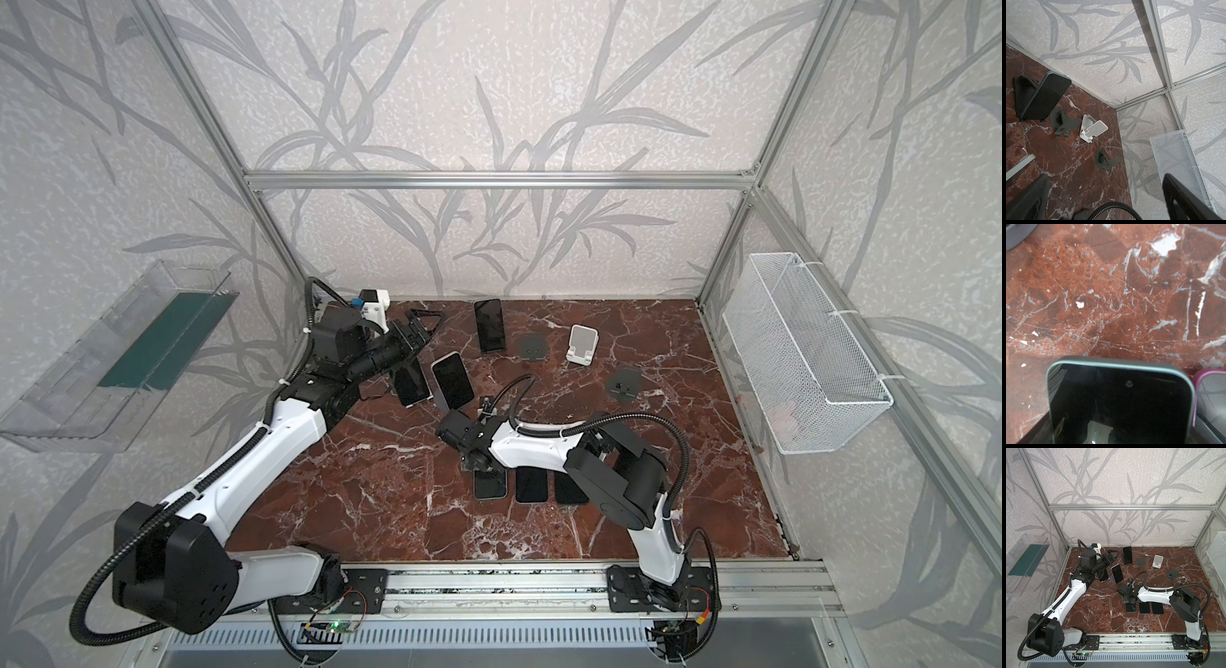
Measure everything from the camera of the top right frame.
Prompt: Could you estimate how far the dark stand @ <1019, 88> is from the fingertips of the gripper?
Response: 36.6 cm.

